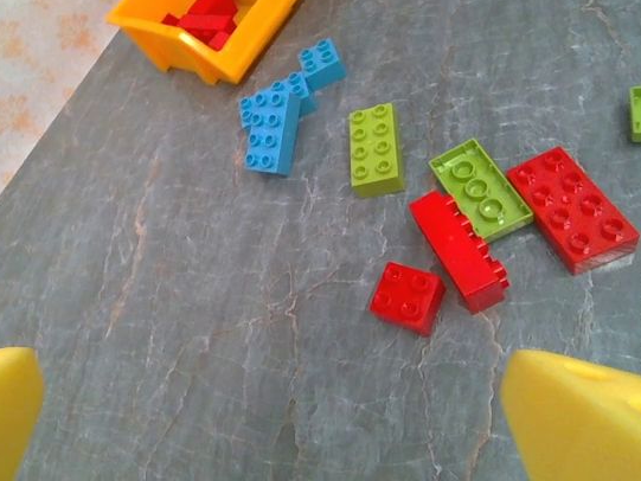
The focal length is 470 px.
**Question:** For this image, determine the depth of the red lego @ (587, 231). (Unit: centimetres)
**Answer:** 23cm

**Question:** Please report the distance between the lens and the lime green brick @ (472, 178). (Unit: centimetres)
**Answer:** 29cm

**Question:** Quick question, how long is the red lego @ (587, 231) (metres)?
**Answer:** 0.07m

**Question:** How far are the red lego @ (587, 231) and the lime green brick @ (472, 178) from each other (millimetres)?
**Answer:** 69mm

